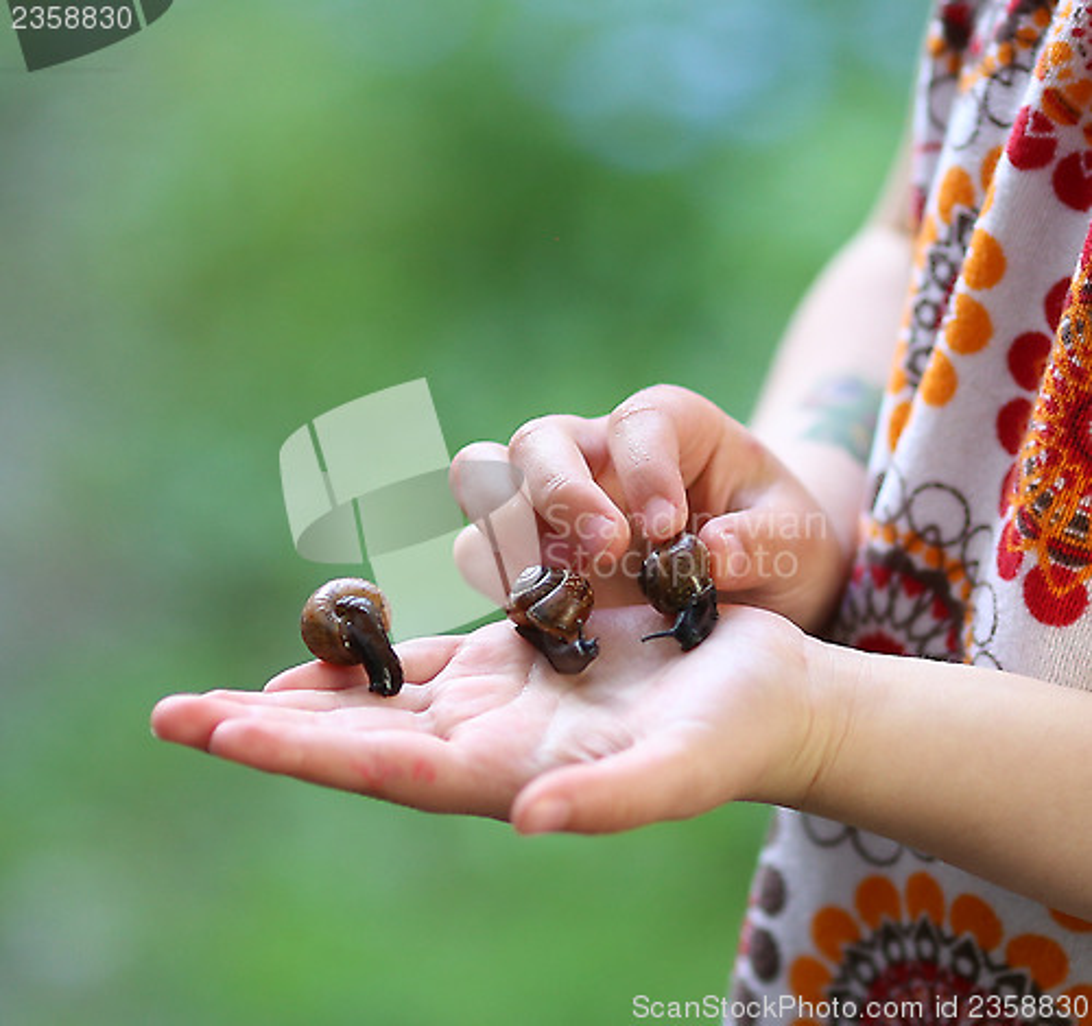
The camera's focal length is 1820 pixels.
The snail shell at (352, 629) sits 13 in from the camera.
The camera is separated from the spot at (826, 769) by 12 in.
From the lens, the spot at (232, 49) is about 17 in away.
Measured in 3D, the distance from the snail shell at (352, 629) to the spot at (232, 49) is 7 in.
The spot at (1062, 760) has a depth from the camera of 12 in.
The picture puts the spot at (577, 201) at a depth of 18 in.
